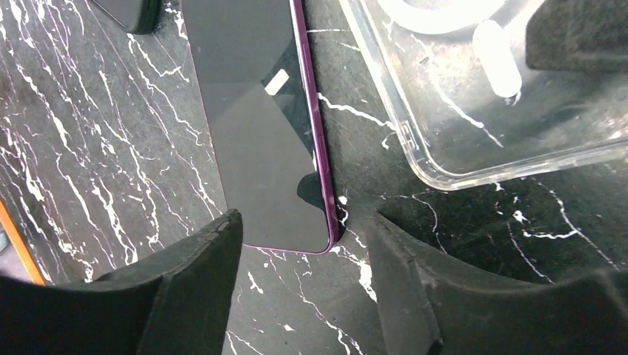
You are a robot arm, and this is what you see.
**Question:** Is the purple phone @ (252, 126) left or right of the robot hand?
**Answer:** left

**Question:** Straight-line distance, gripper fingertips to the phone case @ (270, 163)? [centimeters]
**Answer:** 4

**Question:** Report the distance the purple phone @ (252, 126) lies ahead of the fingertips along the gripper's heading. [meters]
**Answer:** 0.05

